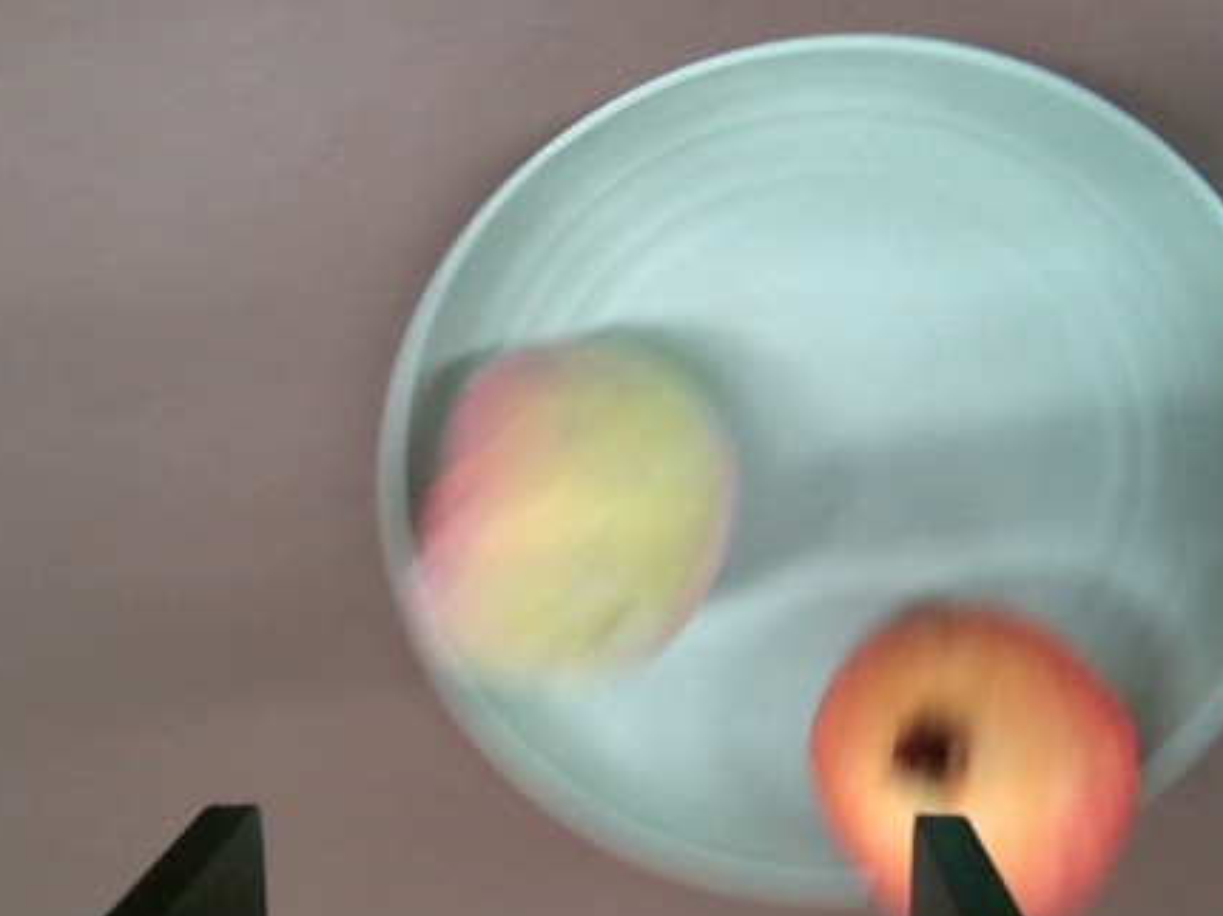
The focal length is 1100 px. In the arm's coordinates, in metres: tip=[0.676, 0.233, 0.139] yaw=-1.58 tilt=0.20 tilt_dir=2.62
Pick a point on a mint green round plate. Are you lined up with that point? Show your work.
Mint green round plate: at (994, 345)
Going straight down, the gripper lands at: (650, 612)
Gap right in the image ≈ 0.082 m
Gap up in the image ≈ 0.045 m
Image right, in the arm's axes = (cos(yaw), sin(yaw)) = (cos(-1.58), sin(-1.58)) = (-0.009, -1.000)
Image up, in the arm's axes = (-sin(yaw), cos(yaw)) = (1.000, -0.009)
Move = gap right × image right + gap up × image up = 0.082 × (-0.009, -1.000) + 0.045 × (1.000, -0.009) = (0.044, -0.082) m
New position = tip + move = (0.676, 0.233) + (0.044, -0.082) = (0.720, 0.151) m
Length of the move = √(0.044² + (-0.082)²) = 0.093 m
Lined up (within 0.02 m)? 0.093 ≥ 0.02, so no
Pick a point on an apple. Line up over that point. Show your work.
Apple: at (968, 712)
Going straight down, the gripper lands at: (650, 612)
Gap right in the image ≈ 0.069 m
Gap up in the image ≈ -0.025 m
Image right, in the arm's axes = (cos(yaw), sin(yaw)) = (cos(-1.58), sin(-1.58)) = (-0.009, -1.000)
Image up, in the arm's axes = (-sin(yaw), cos(yaw)) = (1.000, -0.009)
Move = gap right × image right + gap up × image up = 0.069 × (-0.009, -1.000) + (-0.025) × (1.000, -0.009) = (-0.026, -0.069) m
New position = tip + move = (0.676, 0.233) + (-0.026, -0.069) = (0.650, 0.164) m
Length of the move = √((-0.026)² + (-0.069)²) = 0.074 m
Lined up already (within 0.02 m)? 0.074 ≥ 0.02, so no
